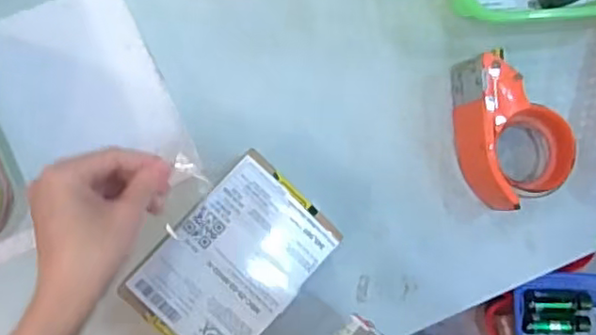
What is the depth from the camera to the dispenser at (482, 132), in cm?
59.6
